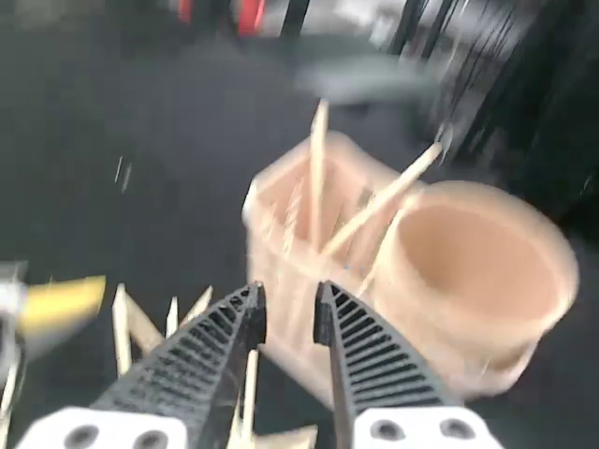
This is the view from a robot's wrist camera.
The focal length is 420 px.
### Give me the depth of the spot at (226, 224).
Somewhere near 354 mm.

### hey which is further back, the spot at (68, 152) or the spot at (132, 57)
The spot at (132, 57) is more distant.

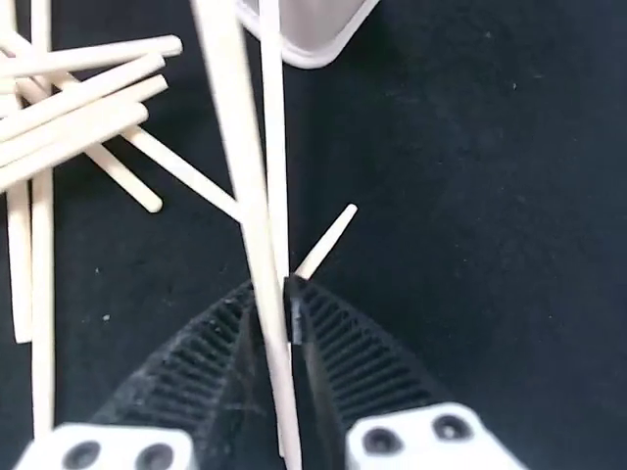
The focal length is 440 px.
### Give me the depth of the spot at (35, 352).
Somewhere near 134 mm.

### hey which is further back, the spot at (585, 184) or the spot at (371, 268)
The spot at (585, 184) is more distant.

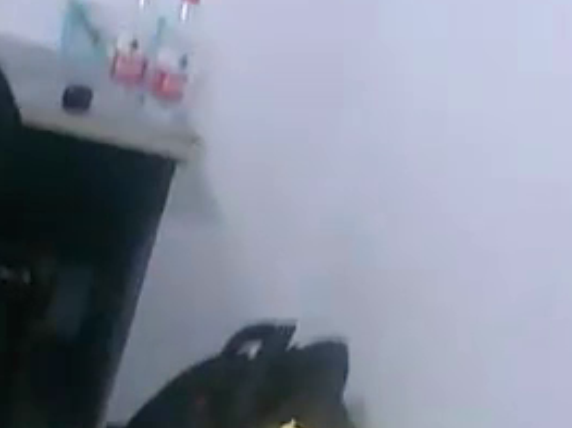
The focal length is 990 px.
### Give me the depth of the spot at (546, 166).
Somewhere near 966 mm.

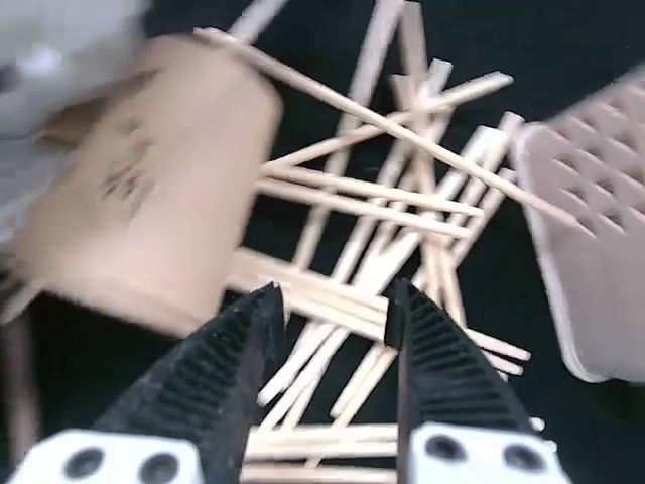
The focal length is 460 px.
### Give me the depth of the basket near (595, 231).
Somewhere near 215 mm.

